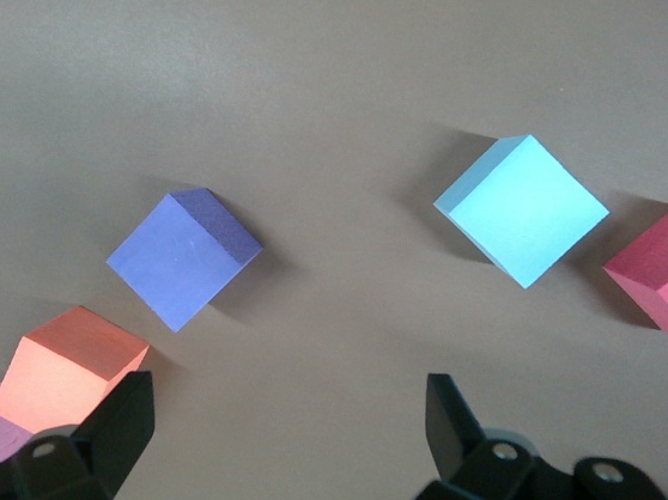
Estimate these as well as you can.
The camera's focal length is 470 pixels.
(1) Reading the image from its right edge, does the orange block at pixel (73, 359) come later than the light blue block at pixel (518, 203)?
Solution: Yes.
(2) From the camera's view, is the claim 'the light blue block at pixel (518, 203) is not right of the orange block at pixel (73, 359)' mistaken?
Solution: Yes.
(3) Moving sideways, through which edge could the purple block at pixel (188, 249) leave the frame only after the longer trip: left or right?
Solution: Right.
(4) If fog creeps into the image from the top edge, which of the purple block at pixel (188, 249) or the orange block at pixel (73, 359) is swallowed first?
Solution: The purple block.
